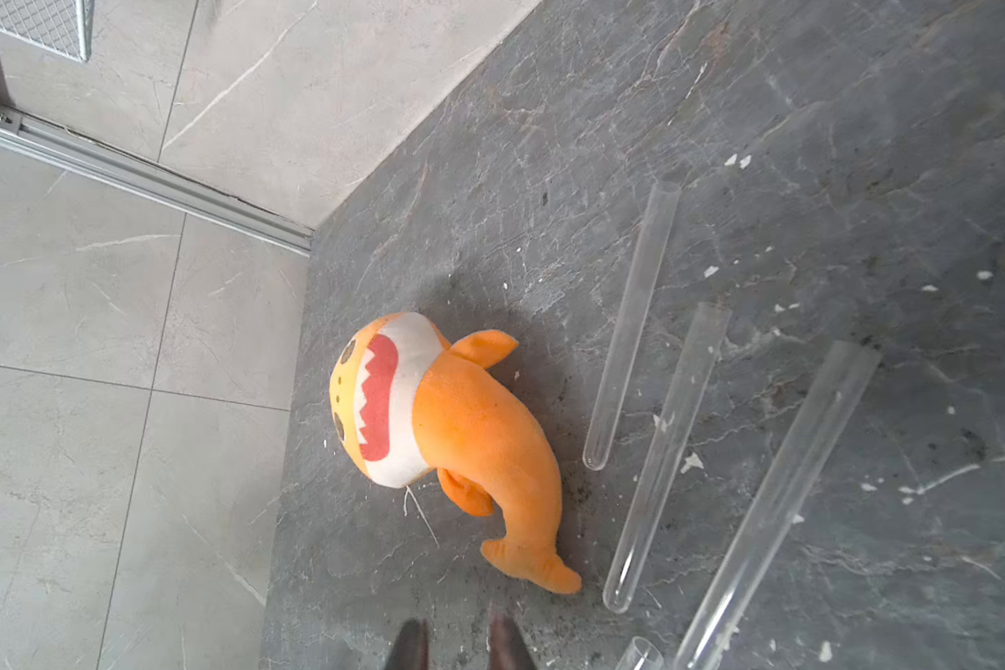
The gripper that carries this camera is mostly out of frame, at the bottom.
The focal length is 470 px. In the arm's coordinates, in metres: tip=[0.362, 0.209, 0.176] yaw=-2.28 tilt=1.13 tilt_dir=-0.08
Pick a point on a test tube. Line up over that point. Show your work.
Test tube: pixel (849, 363)
Going straight down, the gripper lands at: (773, 601)
Gap right in the image: about 0.045 m
Gap up in the image: about 0.081 m
Image right, in the arm's axes = (cos(yaw), sin(yaw)) = (cos(-2.28), sin(-2.28)) = (-0.651, -0.759)
Image up, in the arm's axes = (-sin(yaw), cos(yaw)) = (0.759, -0.651)
Move = gap right * image right + gap up * image up = 0.045 * (-0.651, -0.759) + 0.081 * (0.759, -0.651) = (0.032, -0.087) m
Goal = tip + move = (0.362, 0.209) + (0.032, -0.087) = (0.394, 0.122) m
Distance to move = sqrt(0.032^2 + (-0.087)^2) = 0.093 m
Already lined up (within 0.02 m)? 0.093 >= 0.02, so no
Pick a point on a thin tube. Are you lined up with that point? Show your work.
Thin tube: pixel (660, 212)
Going straight down, the gripper lands at: (773, 601)
Gap right in the image: about -0.015 m
Gap up in the image: about 0.182 m
Image right, in the arm's axes = (cos(yaw), sin(yaw)) = (cos(-2.28), sin(-2.28)) = (-0.651, -0.759)
Image up, in the arm's axes = (-sin(yaw), cos(yaw)) = (0.759, -0.651)
Move = gap right * image right + gap up * image up = -0.015 * (-0.651, -0.759) + 0.182 * (0.759, -0.651) = (0.148, -0.107) m
Goal = tip + move = (0.362, 0.209) + (0.148, -0.107) = (0.510, 0.102) m
Distance to move = sqrt(0.148^2 + (-0.107)^2) = 0.183 m
Lined up (within 0.02 m)? 0.183 >= 0.02, so no
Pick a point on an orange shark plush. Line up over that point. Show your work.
Orange shark plush: pixel (424, 412)
Going straight down, the gripper lands at: (773, 601)
Gap right in the image: about -0.150 m
Gap up in the image: about 0.093 m
Image right, in the arm's axes = (cos(yaw), sin(yaw)) = (cos(-2.28), sin(-2.28)) = (-0.651, -0.759)
Image up, in the arm's axes = (-sin(yaw), cos(yaw)) = (0.759, -0.651)
Move = gap right * image right + gap up * image up = -0.150 * (-0.651, -0.759) + 0.093 * (0.759, -0.651) = (0.168, 0.053) m
Goal = tip + move = (0.362, 0.209) + (0.168, 0.053) = (0.530, 0.262) m
Distance to move = sqrt(0.168^2 + 0.053^2) = 0.176 m
Already lined up (within 0.02 m)? 0.176 >= 0.02, so no
